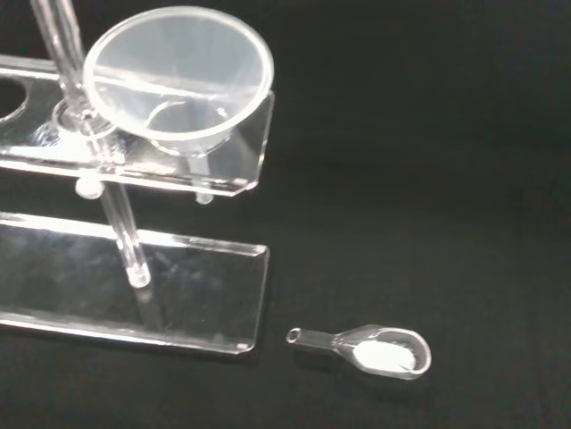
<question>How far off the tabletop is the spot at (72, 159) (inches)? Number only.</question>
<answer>7.1</answer>
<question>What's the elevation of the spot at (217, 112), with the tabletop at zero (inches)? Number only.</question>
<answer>7.4</answer>
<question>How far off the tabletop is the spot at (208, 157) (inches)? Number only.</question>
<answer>7.3</answer>
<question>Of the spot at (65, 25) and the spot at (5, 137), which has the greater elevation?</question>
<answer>spot at (65, 25)</answer>
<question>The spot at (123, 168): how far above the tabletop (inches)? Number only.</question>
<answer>7.1</answer>
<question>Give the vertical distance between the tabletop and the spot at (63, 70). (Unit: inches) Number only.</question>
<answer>8.3</answer>
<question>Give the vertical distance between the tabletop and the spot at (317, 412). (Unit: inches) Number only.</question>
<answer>0.0</answer>
